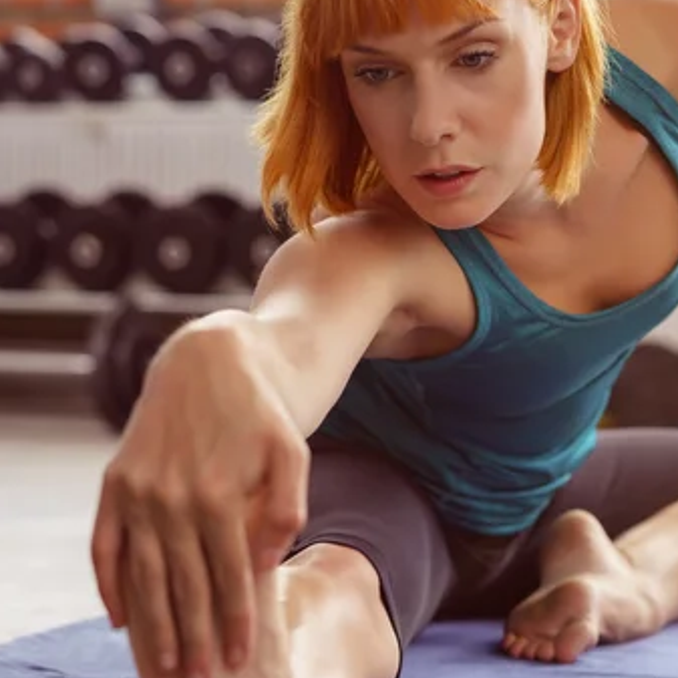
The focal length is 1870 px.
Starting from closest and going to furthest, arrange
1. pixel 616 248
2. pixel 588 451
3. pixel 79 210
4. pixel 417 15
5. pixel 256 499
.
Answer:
pixel 256 499 → pixel 417 15 → pixel 616 248 → pixel 588 451 → pixel 79 210

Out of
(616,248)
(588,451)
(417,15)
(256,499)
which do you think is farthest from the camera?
(588,451)

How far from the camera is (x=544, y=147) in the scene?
145cm

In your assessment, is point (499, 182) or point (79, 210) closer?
point (499, 182)

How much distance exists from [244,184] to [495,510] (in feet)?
11.6

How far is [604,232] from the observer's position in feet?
5.23

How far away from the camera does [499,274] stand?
1493 mm

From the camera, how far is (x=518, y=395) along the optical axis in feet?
5.34

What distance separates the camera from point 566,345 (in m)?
1.58

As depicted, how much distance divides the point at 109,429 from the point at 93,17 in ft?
5.10

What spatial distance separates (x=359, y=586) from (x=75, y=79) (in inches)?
140

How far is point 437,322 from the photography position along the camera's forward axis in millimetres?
1483

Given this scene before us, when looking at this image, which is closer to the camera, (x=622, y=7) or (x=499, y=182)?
(x=499, y=182)

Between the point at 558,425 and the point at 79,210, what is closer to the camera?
the point at 558,425

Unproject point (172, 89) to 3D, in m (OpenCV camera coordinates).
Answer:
(-0.42, -0.63, 4.72)

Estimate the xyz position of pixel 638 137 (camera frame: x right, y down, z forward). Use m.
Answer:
(0.26, -0.17, 1.61)

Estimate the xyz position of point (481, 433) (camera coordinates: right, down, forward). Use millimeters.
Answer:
(130, 86, 1709)

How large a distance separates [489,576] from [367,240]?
61 centimetres

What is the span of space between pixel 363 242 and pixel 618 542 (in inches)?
26.9

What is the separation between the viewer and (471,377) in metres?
1.59

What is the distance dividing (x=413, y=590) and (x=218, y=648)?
59 cm

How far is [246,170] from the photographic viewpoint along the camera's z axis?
5258mm

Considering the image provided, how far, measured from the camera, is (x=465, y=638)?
1861mm
